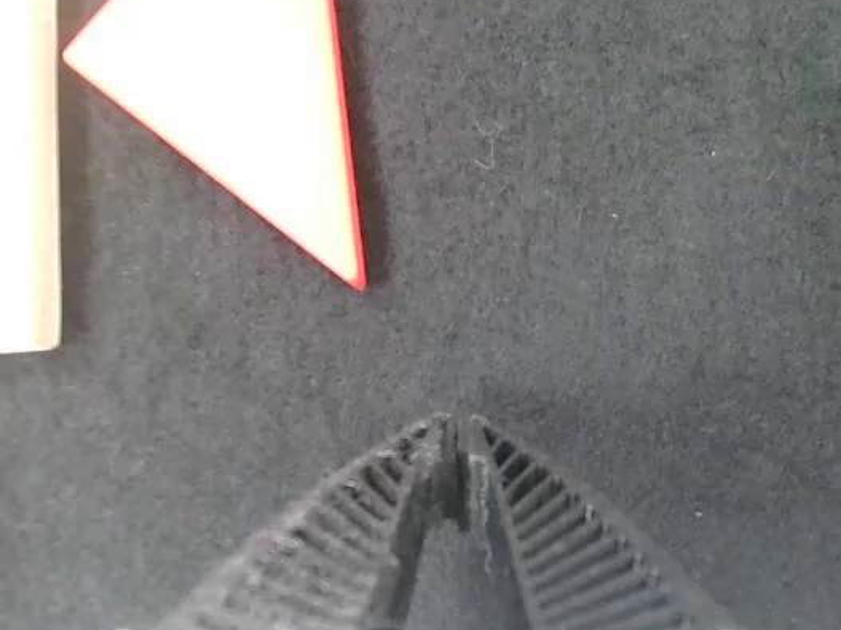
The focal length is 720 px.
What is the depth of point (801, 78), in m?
0.153
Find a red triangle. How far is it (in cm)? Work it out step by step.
Pixel: (240, 98)
Endpoints: (209, 175), (336, 13)
Apparent size = √((336 - 209)² + (175 - 13)²) = 206 px
True size ≈ 4.1 cm
Distance from the camera = focal length · true size / apparent size = 720 · 4.1 / 206 = 14.3 cm
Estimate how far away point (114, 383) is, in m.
0.141
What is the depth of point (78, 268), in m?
0.143
